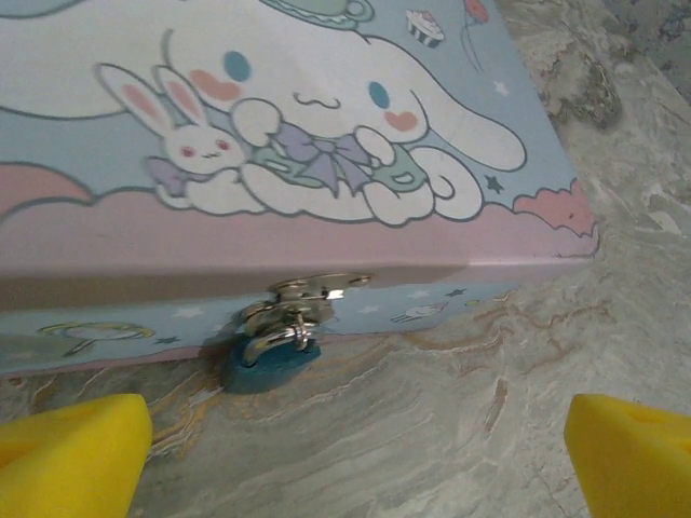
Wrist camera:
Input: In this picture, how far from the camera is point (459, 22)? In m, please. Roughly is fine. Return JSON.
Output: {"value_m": 0.13}
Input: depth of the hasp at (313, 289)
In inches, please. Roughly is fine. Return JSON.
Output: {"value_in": 3}
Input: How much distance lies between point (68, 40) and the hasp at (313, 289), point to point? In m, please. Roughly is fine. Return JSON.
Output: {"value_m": 0.06}
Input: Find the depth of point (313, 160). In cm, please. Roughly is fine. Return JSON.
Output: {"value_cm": 9}
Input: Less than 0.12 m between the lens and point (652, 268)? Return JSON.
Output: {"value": false}
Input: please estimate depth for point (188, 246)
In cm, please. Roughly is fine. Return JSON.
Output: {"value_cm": 7}
